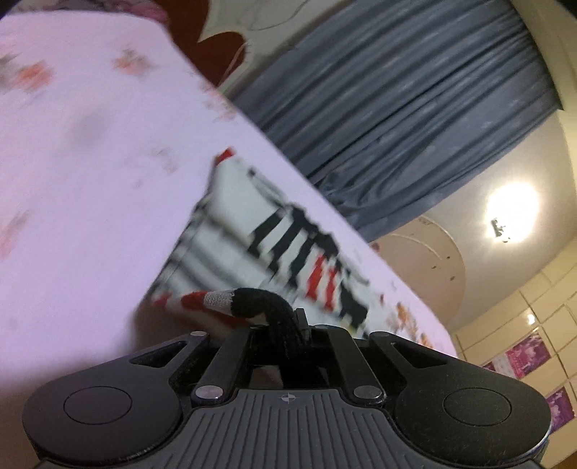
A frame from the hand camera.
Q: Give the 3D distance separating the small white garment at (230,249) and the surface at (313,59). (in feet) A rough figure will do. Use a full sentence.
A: The vector from the small white garment at (230,249) to the surface at (313,59) has a length of 5 feet.
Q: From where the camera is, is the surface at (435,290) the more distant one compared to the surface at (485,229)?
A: yes
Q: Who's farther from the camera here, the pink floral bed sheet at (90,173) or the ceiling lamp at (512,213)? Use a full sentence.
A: Measured from the camera, the farther of the pink floral bed sheet at (90,173) and the ceiling lamp at (512,213) is the ceiling lamp.
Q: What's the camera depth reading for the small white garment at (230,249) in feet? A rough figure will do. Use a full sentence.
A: Looking through the camera, the small white garment at (230,249) is about 1 foot away.
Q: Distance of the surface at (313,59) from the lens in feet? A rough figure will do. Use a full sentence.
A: From where the picture was taken, the surface at (313,59) is about 4 feet away.
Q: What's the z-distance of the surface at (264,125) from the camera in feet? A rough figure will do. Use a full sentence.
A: The surface at (264,125) is at a depth of 5 feet.
